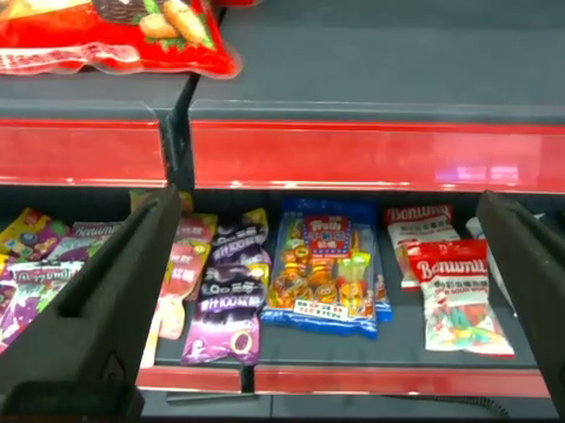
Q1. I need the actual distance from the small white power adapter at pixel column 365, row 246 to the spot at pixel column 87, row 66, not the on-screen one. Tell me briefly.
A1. I can't see the small white power adapter here.

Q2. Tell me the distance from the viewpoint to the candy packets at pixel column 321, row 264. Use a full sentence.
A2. Looking through the camera, the candy packets at pixel column 321, row 264 are about 0.499m away.

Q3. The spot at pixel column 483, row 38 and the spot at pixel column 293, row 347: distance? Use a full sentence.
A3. As the crow flies, the spot at pixel column 483, row 38 to the spot at pixel column 293, row 347 is 0.361m.

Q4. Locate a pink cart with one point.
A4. I can't see the pink cart here.

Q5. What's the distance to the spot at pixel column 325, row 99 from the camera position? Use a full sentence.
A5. In camera coordinates, the spot at pixel column 325, row 99 has a depth of 0.208m.

